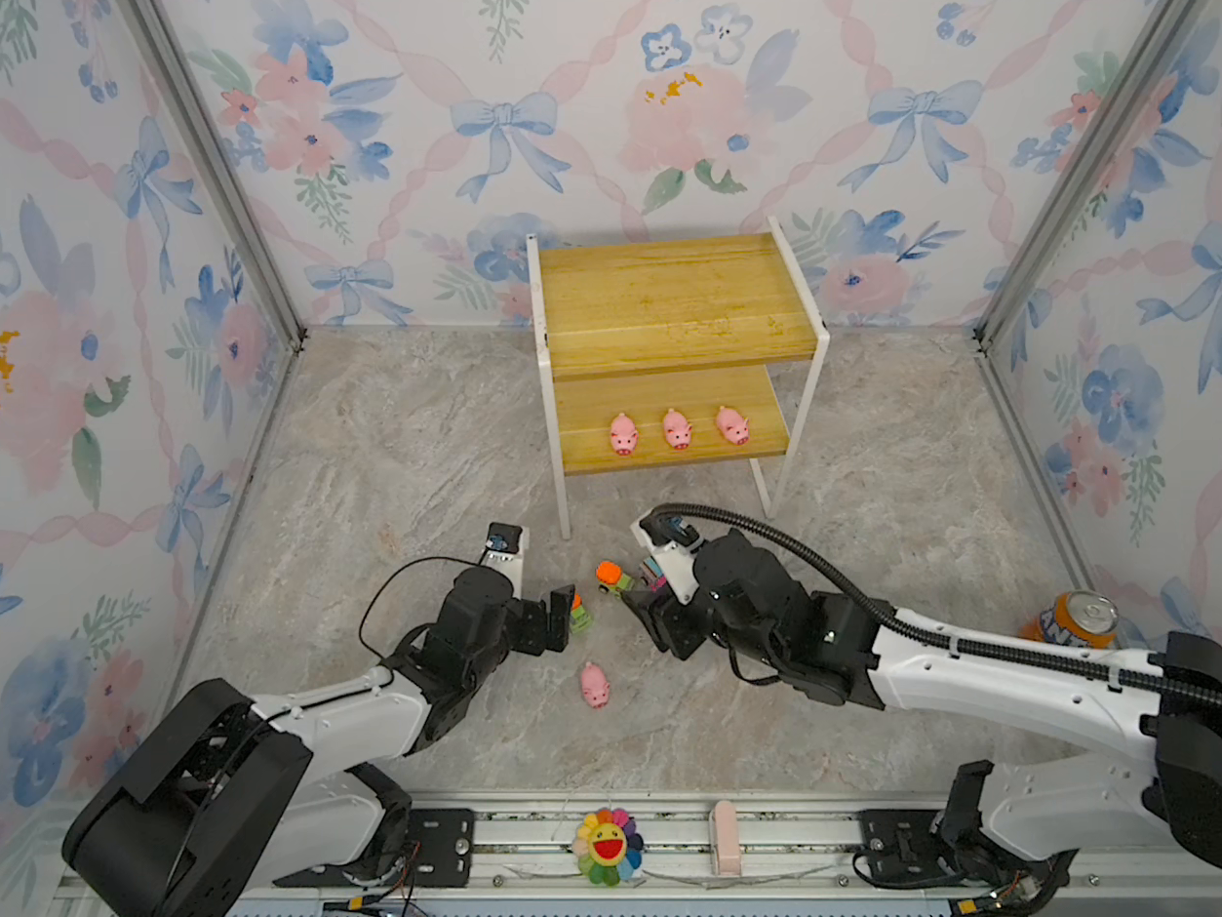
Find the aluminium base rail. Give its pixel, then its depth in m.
(371, 879), 0.675 m
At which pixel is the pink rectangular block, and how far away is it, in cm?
(727, 813), 75.3 cm
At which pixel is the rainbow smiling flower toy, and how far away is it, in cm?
(609, 846), 75.6 cm
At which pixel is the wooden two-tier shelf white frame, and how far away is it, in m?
(645, 332), 0.768 m
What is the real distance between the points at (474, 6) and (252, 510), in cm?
73.4
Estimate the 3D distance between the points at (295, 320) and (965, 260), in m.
1.097
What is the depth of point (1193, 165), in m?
0.838
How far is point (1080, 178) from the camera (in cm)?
99.7
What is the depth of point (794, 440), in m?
0.859
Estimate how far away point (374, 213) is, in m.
1.083
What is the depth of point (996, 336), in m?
1.227
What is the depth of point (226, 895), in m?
0.438
